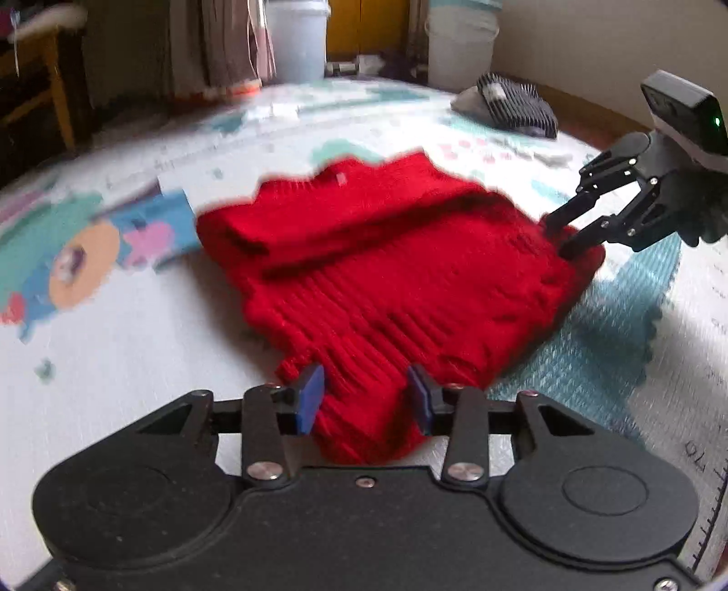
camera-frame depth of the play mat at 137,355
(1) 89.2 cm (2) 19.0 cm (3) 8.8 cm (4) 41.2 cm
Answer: 2
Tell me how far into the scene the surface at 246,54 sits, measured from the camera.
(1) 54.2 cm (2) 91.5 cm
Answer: 1
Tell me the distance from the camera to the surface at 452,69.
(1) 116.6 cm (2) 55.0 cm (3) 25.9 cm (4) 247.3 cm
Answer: 1
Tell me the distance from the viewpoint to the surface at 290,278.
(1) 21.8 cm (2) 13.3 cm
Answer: 1
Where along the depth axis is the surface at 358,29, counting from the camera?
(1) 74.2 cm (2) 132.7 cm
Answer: 2
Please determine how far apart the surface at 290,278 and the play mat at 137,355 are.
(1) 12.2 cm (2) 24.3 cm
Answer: 1
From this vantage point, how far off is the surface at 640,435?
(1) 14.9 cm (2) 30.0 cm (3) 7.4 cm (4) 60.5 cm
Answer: 1
